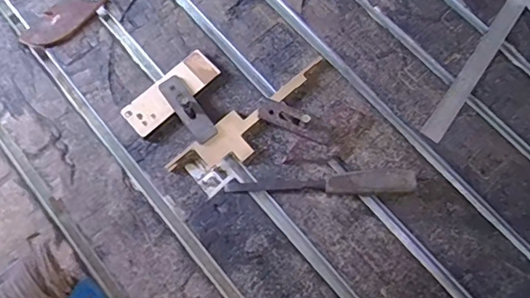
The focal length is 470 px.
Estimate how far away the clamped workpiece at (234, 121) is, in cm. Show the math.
Edge pixels: (166, 164), (319, 70)
Actual size: about 23.4 cm
Size in the image = sqrt((319 - 166)^2 + (164 - 70)^2) = 180 px
Depth = focal length * actual size / size in the image = 470 * 23.4 / 180 = 61.1 cm
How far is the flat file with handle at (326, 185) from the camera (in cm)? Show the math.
Edge pixels: (223, 190), (416, 179)
Actual size: about 23.8 cm
Size in the image = sqrt((416 - 223)^2 + (190 - 179)^2) = 193 px
Depth = focal length * actual size / size in the image = 470 * 23.8 / 193 = 58.0 cm
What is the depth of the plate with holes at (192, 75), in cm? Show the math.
Edge pixels: (130, 125), (210, 60)
Actual size: about 13.7 cm
Size in the image = sqrt((210 - 130)^2 + (125 - 60)^2) = 103 px
Depth = focal length * actual size / size in the image = 470 * 13.7 / 103 = 62.5 cm
